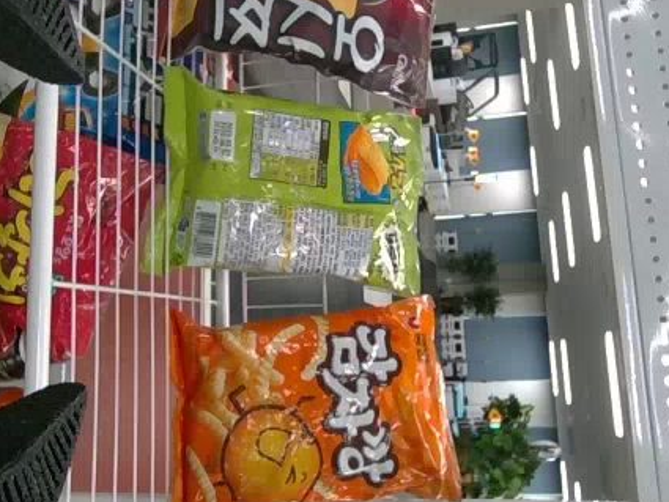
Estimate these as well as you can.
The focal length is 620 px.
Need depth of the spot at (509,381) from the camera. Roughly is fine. 7.0 metres.
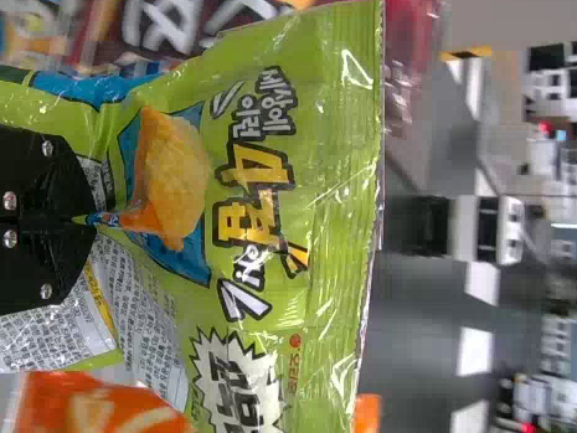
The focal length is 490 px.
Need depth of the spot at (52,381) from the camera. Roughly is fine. 0.3 metres.
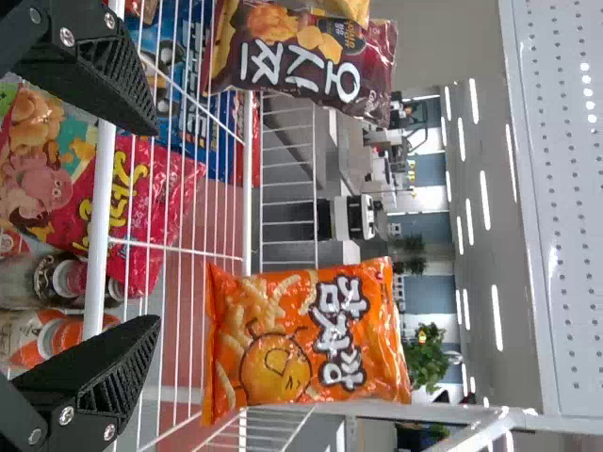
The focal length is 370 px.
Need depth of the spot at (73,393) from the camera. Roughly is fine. 0.1 metres.
